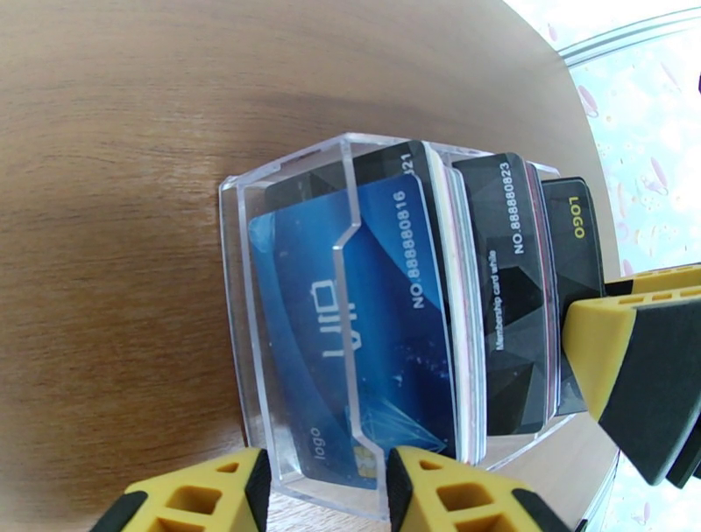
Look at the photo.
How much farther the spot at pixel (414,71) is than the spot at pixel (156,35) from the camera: 72 mm.
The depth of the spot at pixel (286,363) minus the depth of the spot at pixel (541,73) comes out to -208 mm.
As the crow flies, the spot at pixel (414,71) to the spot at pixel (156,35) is 135 mm.
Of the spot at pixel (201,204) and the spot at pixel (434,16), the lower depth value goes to the spot at pixel (201,204).
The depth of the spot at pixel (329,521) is 117 mm.
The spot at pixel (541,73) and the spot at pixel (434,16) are 188 mm apart.
